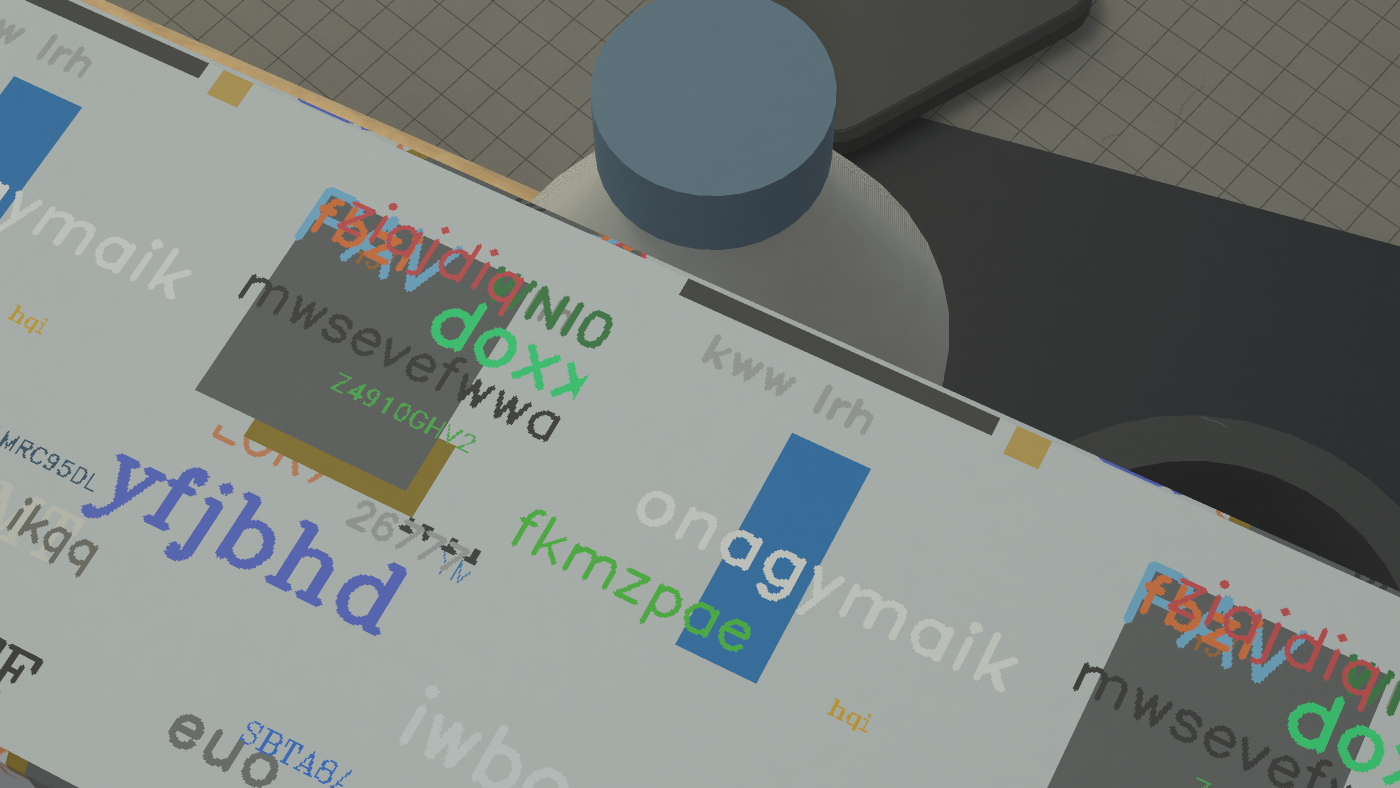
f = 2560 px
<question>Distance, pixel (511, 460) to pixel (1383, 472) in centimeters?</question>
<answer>34.8 centimeters</answer>
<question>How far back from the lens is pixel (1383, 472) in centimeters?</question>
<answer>50.7 centimeters</answer>
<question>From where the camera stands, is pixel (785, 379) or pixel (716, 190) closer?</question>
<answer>pixel (785, 379)</answer>
